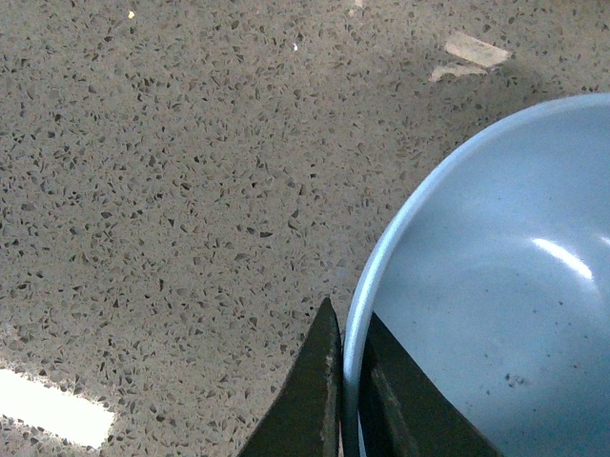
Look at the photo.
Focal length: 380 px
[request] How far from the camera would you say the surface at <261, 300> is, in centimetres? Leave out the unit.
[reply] 12.9
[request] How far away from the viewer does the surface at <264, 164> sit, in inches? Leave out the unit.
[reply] 5.3
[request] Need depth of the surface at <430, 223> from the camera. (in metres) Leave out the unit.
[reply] 0.112
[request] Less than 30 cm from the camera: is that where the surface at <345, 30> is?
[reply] yes
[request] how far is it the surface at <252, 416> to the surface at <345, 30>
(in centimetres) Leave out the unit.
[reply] 14.1
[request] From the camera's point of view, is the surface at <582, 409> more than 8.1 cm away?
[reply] yes
